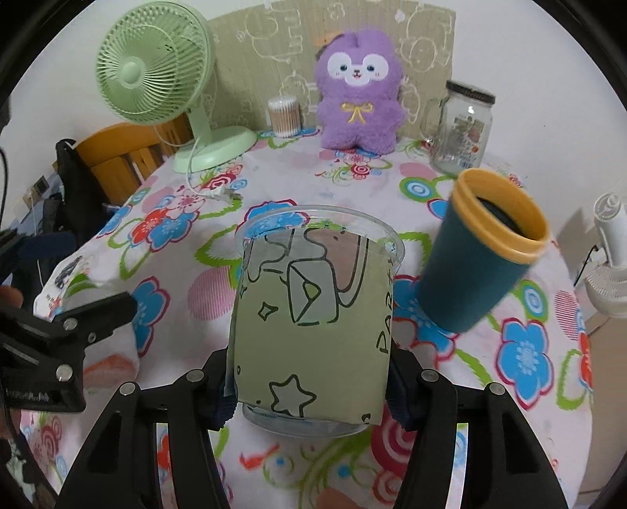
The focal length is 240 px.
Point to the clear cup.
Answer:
(313, 313)

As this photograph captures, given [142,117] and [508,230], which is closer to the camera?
[508,230]

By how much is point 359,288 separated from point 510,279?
3.77 inches

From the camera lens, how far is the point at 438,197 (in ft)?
0.872

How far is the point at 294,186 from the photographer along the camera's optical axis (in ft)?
0.970

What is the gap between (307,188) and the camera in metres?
0.291

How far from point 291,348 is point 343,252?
35 mm

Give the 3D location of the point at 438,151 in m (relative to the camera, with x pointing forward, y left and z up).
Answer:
(0.288, -0.185, 0.170)

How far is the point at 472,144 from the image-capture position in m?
0.243

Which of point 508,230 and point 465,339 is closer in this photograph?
point 508,230

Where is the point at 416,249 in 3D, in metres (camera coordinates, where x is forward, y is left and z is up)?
(0.217, -0.101, 0.017)

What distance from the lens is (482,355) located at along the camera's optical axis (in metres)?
0.146

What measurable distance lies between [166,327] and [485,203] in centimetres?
26.7

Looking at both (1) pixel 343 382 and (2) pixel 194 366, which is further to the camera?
(2) pixel 194 366

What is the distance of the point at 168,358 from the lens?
166mm

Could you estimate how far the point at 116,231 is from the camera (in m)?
0.288

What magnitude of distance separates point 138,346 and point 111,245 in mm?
199

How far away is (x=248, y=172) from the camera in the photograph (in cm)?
33.2
